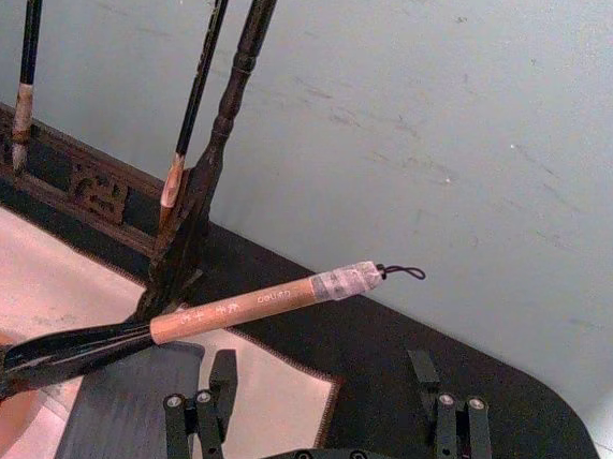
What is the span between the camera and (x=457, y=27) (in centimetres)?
36.8

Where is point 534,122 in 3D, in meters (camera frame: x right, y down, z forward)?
(0.204, -0.096, 0.378)

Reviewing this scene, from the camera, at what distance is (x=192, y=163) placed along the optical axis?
1.592 ft

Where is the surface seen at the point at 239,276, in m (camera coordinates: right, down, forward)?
(-0.066, 0.047, 0.421)

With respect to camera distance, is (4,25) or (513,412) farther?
(4,25)

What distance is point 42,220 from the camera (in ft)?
1.223

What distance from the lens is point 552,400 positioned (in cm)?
42.8

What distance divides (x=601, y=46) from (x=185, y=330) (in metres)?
0.388

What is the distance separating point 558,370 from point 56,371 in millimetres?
476

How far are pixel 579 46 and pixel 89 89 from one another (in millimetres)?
499

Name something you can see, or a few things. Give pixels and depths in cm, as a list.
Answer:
- brush (231,310): 20.8 cm

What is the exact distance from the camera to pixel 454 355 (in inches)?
17.12

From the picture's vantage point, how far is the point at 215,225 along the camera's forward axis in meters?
0.496

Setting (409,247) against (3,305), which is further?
(409,247)

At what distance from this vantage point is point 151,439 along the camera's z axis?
8.26 inches

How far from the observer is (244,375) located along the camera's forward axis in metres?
0.313

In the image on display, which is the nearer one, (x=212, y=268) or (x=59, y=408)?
(x=59, y=408)

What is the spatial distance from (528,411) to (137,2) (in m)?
0.564
